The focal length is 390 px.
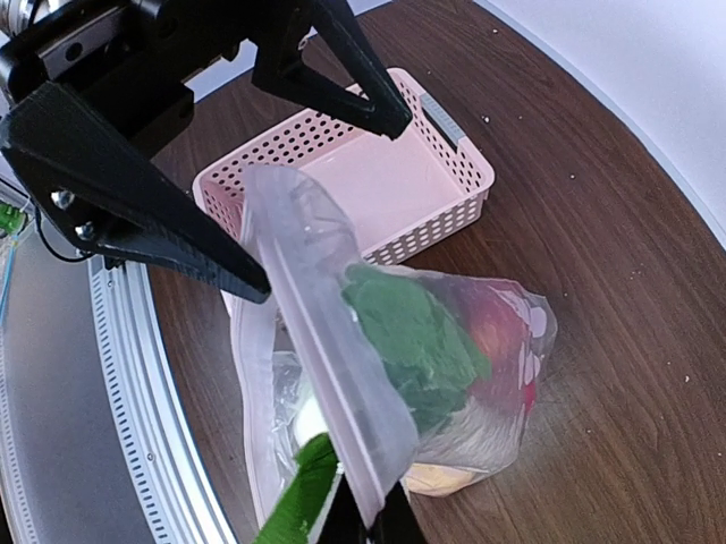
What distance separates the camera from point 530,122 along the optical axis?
1.515ft

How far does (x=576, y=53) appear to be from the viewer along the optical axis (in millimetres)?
471

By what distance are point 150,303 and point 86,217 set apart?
44.8 cm

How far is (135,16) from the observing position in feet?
0.264

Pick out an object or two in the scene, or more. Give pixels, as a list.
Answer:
- zipper strip (330, 351)
- green radish leaf (297, 504)

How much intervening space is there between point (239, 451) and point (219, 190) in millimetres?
319

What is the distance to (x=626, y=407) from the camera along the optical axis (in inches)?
12.75

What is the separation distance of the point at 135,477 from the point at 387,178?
1.711ft

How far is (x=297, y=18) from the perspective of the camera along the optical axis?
0.395ft

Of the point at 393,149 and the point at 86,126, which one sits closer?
the point at 86,126

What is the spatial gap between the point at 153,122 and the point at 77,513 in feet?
2.076

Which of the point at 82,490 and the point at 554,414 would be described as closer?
the point at 554,414

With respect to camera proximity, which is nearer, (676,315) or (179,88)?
(179,88)

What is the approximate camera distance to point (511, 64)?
1.655 feet

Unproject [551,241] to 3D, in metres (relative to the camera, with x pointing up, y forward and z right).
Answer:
(0.031, 0.403, 0.208)

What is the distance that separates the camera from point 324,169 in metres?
0.493

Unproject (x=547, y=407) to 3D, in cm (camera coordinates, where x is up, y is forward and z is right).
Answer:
(-14.0, 34.5, 18.1)

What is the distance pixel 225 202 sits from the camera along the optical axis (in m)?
0.472
